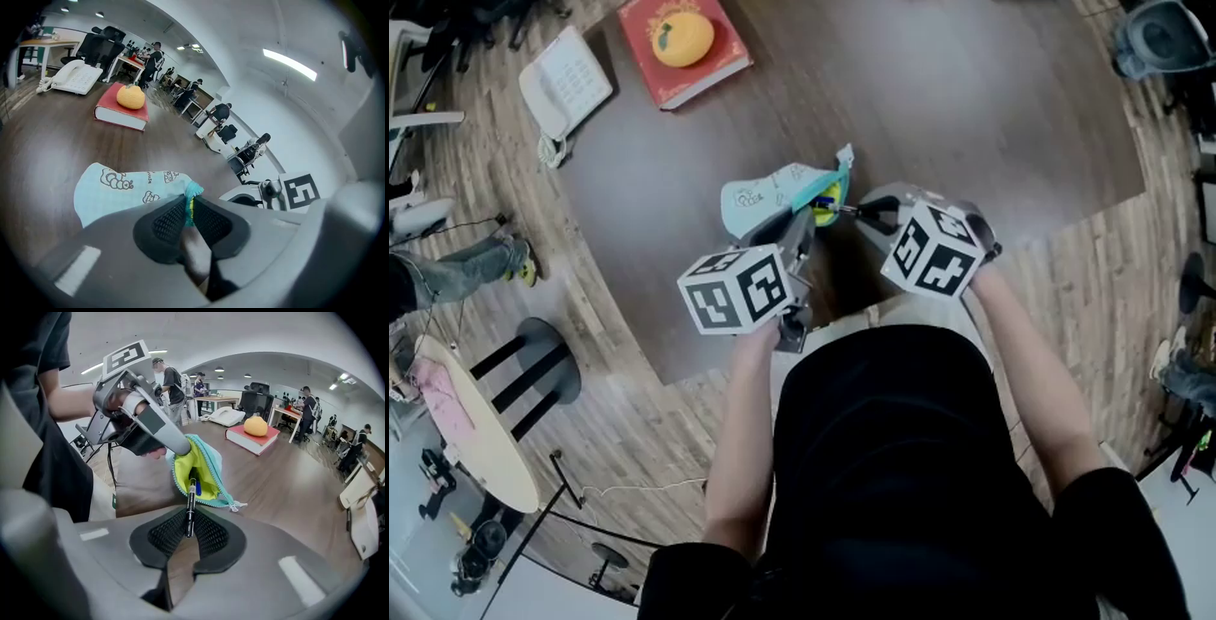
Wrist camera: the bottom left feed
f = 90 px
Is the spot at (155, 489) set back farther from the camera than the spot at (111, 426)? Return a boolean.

true

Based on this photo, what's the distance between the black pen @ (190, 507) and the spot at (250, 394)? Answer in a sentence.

The Euclidean distance from the black pen @ (190, 507) to the spot at (250, 394) measures 74 inches.

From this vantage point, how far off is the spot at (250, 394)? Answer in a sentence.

The camera's distance to the spot at (250, 394) comes out to 46 inches.

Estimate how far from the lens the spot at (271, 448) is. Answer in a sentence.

In this image, the depth of the spot at (271, 448) is roughly 13 inches.

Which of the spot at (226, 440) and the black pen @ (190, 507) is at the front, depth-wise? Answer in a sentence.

Looking at the spot at (226, 440) and the black pen @ (190, 507), what sits nearer the lens is the black pen @ (190, 507).

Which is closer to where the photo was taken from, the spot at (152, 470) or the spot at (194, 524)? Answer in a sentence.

Between the spot at (152, 470) and the spot at (194, 524), the lens is nearest to the spot at (194, 524).

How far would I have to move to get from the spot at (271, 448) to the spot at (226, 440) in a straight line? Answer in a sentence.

The actual distance between the spot at (271, 448) and the spot at (226, 440) is close to 8 inches.

